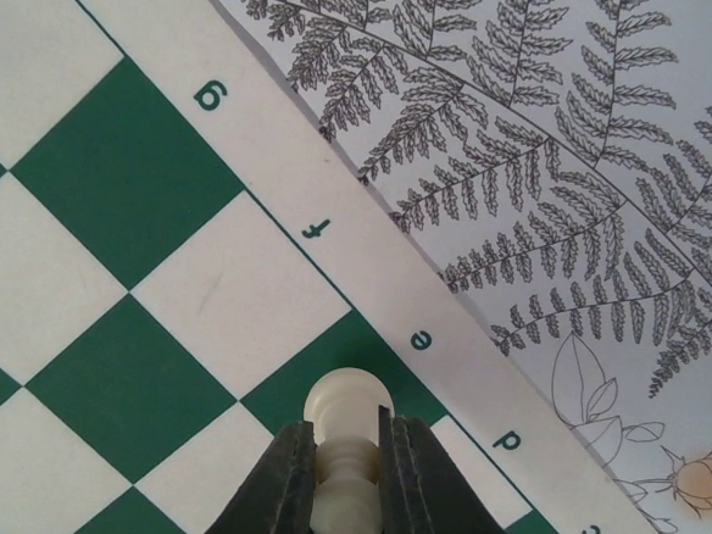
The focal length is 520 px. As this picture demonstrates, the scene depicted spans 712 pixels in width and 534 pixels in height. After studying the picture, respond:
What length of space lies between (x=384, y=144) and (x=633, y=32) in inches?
2.33

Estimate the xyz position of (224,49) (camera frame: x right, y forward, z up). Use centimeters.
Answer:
(-2.8, 11.0, 4.6)

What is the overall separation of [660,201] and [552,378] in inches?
1.95

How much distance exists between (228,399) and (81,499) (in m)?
0.05

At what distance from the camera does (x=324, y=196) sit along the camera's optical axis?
0.12 m

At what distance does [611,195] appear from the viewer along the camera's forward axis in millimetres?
122

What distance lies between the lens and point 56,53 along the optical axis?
0.11m

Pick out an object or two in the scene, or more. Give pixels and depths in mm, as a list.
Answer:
- board (68,272): 119 mm

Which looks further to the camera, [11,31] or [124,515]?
[124,515]

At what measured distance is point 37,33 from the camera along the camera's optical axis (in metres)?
0.11

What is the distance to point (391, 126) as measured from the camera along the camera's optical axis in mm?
117

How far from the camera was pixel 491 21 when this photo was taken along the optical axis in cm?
11.2

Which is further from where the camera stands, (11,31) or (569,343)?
(569,343)

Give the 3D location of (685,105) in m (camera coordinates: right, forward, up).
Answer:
(0.074, 0.118, 0.036)

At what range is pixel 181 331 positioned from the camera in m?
0.12

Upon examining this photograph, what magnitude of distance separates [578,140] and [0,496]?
168 millimetres

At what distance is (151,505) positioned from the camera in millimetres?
135
